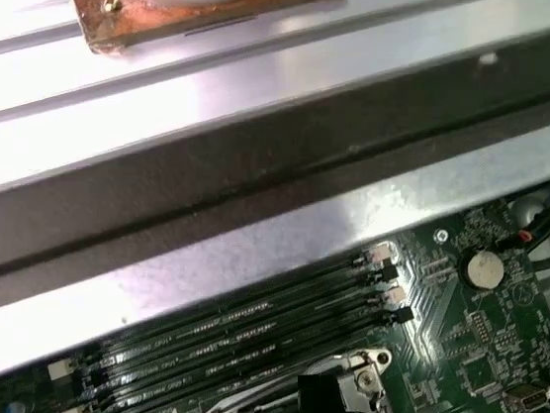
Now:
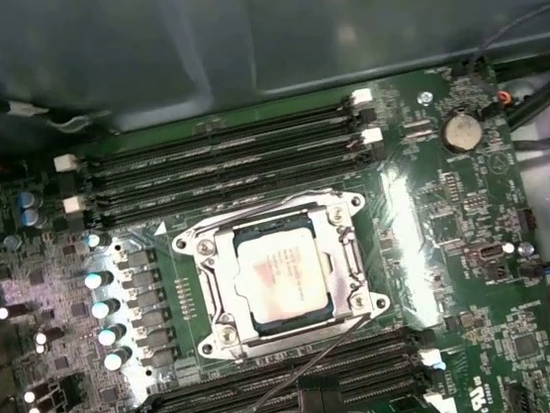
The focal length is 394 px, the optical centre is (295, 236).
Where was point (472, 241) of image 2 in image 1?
[509, 383]
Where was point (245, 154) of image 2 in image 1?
[259, 323]
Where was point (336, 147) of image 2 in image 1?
[356, 300]
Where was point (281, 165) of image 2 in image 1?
[298, 328]
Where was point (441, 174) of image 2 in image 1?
[467, 315]
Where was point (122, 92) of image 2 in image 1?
hidden
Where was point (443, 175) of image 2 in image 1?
[470, 316]
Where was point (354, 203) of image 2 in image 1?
[381, 360]
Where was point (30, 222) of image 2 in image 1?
out of view
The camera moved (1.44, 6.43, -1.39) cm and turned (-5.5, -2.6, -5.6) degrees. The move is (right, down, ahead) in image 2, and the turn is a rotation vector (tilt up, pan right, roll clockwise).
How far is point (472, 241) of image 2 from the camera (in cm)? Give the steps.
Same point in image 1: (509, 383)
Lens distortion: small
With the camera's turn undone = (509, 383) rotated by (5.5, 2.6, 5.6) degrees = (512, 365)
Parallax in y = 365 - 241 = 124 px
Pixels from centre = 365 - 236 = 129 px
Depth = (focal length * move down - pixels from centre * move ahead) / parallax = (394 * 6.43 - 129 * (-1.39)) / 124 = (2533.42 - (-179.31)) / 124 = 2712.73 / 124 = 21.9 cm
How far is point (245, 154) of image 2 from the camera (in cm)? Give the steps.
Same point in image 1: (259, 323)
Lens distortion: small
With the camera's turn undone = (259, 323) rotated by (5.5, 2.6, 5.6) degrees = (271, 281)
Parallax in y = 281 - 154 = 127 px
Pixels from centre = 281 - 236 = 45 px
Depth = (focal length * move down - pixels from centre * move ahead) / parallax = (394 * 6.43 - 45 * (-1.39)) / 127 = (2533.42 - (-62.55)) / 127 = 2595.97 / 127 = 20.4 cm
